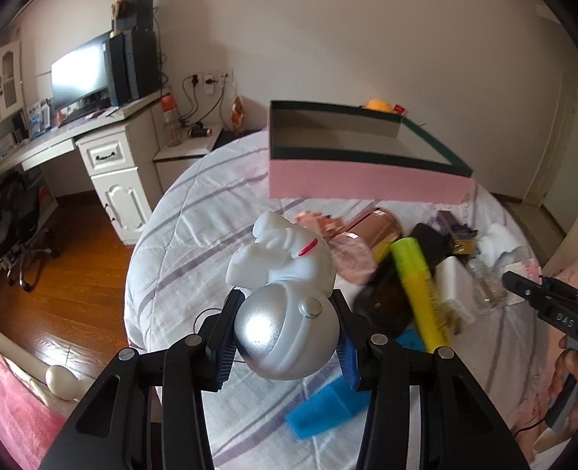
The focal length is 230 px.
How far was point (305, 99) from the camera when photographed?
3.840ft

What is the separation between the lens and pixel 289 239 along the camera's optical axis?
9.6cm

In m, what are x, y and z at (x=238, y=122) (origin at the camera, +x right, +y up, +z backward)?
(-0.267, 0.603, -1.125)

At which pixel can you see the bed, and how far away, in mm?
(199, 229), 203 mm

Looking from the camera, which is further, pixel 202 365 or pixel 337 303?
pixel 337 303

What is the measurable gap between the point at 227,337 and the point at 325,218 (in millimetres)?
113

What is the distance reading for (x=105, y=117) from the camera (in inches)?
23.66

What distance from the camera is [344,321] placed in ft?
0.28

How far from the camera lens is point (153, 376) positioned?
0.06m

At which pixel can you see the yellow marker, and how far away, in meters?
(421,286), 0.138 meters

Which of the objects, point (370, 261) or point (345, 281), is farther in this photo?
point (345, 281)

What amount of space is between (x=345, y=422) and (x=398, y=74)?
1586 mm

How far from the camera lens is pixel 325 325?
0.249 ft

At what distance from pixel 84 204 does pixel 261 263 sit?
2.09 m

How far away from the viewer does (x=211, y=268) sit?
0.573ft

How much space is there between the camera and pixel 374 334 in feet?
0.26

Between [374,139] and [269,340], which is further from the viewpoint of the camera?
[374,139]

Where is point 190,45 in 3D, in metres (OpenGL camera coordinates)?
(-0.524, 1.022, -0.851)

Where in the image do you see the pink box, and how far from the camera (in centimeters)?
(364,180), 24.2 centimeters

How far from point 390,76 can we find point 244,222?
4.711ft
